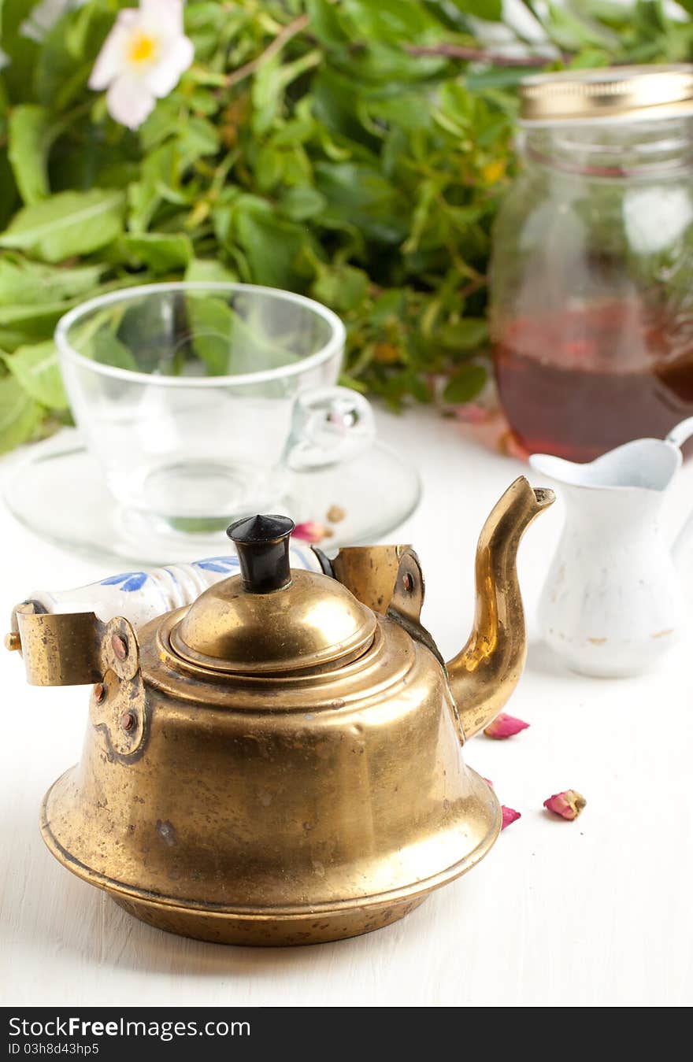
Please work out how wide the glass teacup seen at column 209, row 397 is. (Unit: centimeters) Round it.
10 centimeters.

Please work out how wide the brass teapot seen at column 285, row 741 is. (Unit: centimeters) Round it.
13 centimeters.

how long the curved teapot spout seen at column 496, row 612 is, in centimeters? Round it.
7 centimeters.

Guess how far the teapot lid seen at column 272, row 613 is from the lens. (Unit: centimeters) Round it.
53 centimeters.

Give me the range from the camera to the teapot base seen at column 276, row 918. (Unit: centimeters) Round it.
52 centimeters.

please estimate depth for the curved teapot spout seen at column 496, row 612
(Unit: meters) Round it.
0.59 meters.

